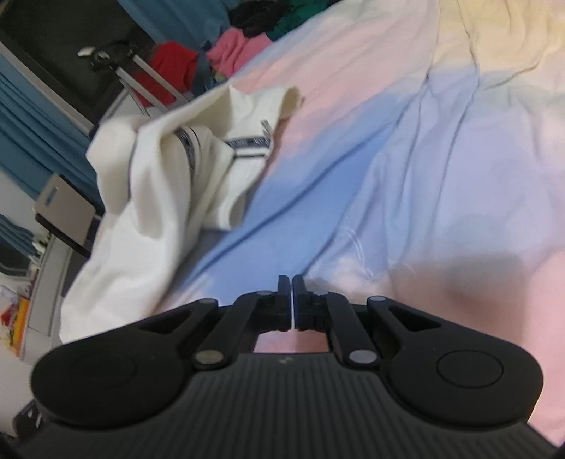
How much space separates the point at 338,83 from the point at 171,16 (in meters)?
1.453

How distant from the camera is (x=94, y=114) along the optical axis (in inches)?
53.74

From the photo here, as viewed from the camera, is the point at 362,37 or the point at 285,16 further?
the point at 285,16

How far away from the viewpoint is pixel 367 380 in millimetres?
50

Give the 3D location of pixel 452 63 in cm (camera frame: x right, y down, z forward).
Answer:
(19.6, -19.3, 22.5)

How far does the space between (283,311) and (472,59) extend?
1.113 ft

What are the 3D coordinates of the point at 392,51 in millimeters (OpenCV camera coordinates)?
(145, -242, 289)

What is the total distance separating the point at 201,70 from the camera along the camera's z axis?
3.705 ft

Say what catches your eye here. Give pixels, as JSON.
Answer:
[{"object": "crumpled white garment", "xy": [159, 170]}, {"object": "bed", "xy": [441, 148]}]

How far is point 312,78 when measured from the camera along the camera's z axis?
0.354 meters

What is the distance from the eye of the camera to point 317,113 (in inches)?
12.02

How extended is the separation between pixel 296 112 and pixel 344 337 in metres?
0.321

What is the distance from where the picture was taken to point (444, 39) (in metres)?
0.250

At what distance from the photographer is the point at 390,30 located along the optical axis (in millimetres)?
318

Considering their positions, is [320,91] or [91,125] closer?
[320,91]

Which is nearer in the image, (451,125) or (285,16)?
(451,125)

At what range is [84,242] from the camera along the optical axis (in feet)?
3.652

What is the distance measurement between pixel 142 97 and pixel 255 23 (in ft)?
2.123
